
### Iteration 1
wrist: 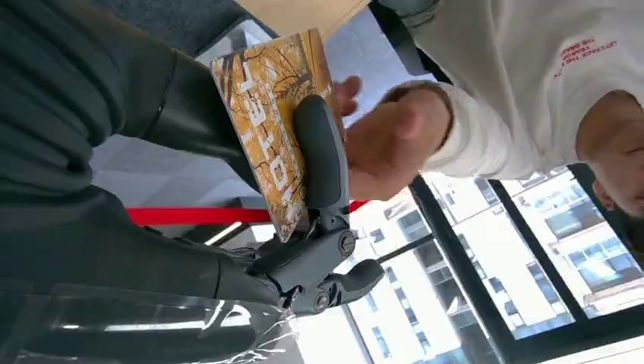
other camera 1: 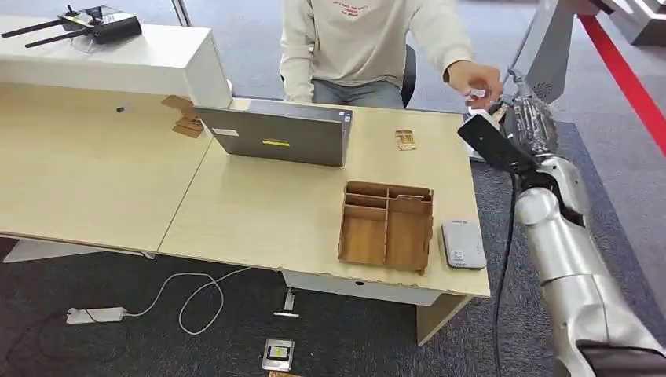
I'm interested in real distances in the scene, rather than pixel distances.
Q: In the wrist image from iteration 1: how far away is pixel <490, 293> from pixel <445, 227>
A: 2.3 feet
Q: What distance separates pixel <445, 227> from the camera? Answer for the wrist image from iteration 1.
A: 10.6 feet

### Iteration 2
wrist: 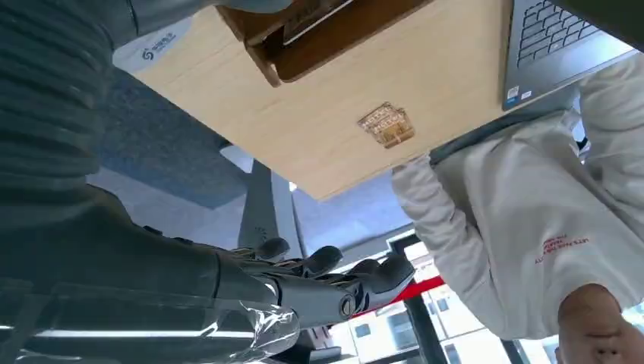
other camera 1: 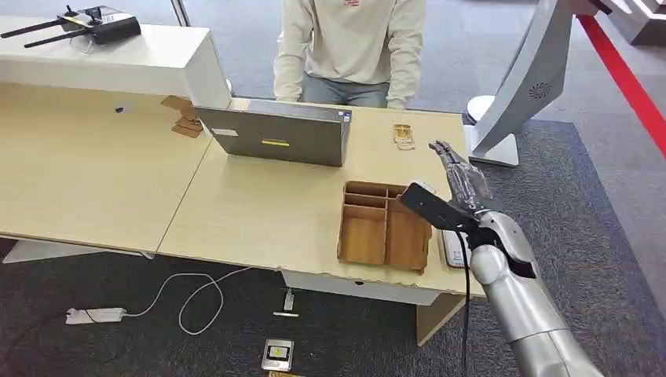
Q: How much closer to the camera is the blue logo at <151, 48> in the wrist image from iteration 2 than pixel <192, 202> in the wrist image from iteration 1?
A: 8.0 feet
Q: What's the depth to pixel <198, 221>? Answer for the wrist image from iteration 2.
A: 6.9 feet
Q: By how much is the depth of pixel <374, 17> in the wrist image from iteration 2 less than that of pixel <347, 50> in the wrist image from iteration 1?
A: 5.5 feet
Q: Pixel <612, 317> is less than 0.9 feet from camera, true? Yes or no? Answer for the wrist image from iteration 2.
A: no
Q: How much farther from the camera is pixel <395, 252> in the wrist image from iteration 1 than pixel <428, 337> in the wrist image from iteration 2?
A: 1.6 feet
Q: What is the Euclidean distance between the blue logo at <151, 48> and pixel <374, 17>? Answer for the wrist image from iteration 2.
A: 0.6 feet
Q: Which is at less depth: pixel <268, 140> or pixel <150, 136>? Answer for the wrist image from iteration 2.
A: pixel <268, 140>
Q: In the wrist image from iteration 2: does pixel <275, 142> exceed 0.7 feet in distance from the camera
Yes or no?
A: yes
